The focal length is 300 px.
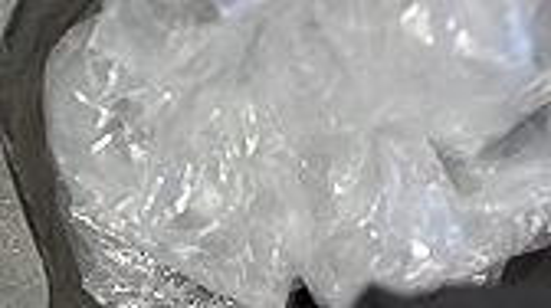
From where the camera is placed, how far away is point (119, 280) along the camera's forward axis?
157mm

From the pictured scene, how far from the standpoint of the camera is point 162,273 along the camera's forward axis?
15.9 centimetres

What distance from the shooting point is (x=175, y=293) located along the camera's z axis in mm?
162

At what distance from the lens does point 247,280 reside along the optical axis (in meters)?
0.131
